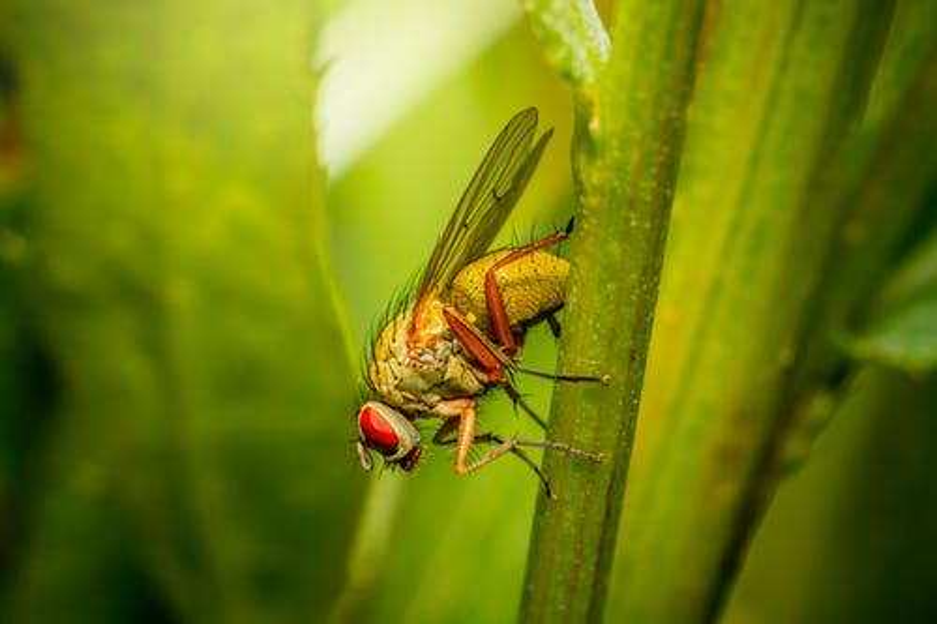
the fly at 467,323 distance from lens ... 5 centimetres
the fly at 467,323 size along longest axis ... 1 centimetre
